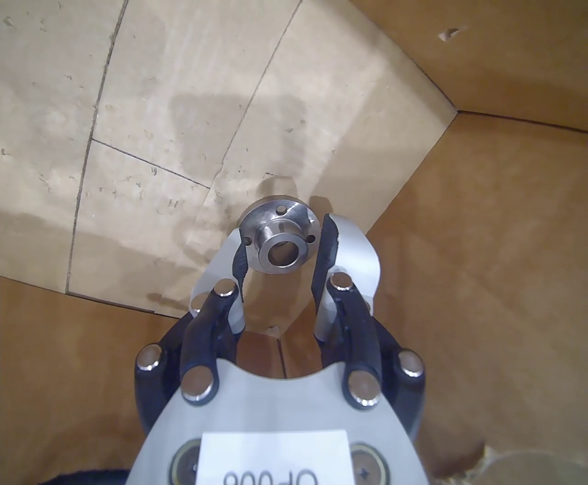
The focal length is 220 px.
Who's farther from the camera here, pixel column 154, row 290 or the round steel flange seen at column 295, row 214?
Pixel column 154, row 290 is more distant.
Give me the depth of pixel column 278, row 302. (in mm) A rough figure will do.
It's about 180 millimeters away.
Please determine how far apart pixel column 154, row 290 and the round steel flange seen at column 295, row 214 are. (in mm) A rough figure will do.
114 millimeters
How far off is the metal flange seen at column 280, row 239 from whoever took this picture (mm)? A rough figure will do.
Somewhere near 121 millimeters.
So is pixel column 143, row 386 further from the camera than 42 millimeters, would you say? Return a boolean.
true
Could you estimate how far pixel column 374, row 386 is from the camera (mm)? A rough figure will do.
It's roughly 55 millimeters from the lens.
